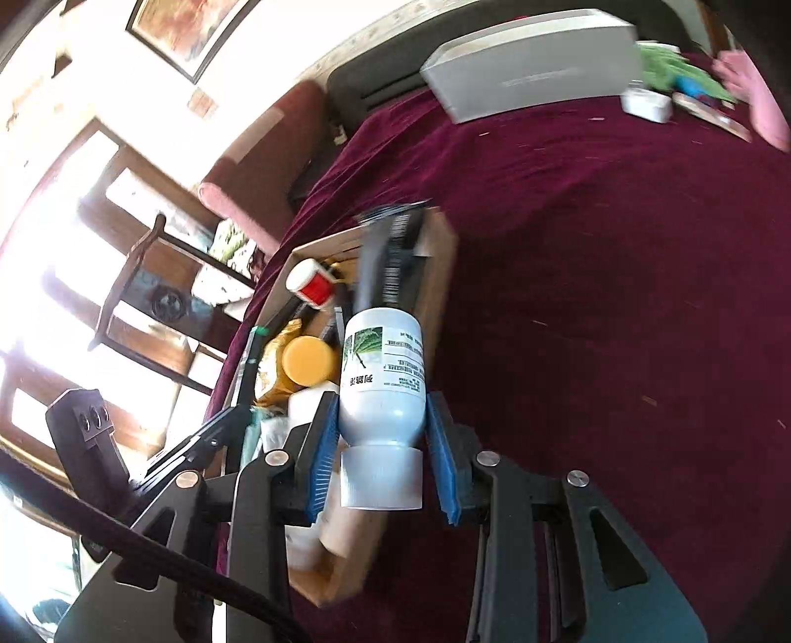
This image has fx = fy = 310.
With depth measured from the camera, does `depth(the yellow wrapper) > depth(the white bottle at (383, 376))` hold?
yes

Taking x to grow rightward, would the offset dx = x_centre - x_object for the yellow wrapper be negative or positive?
positive

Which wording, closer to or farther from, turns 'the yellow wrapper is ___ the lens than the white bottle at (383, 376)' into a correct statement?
farther from

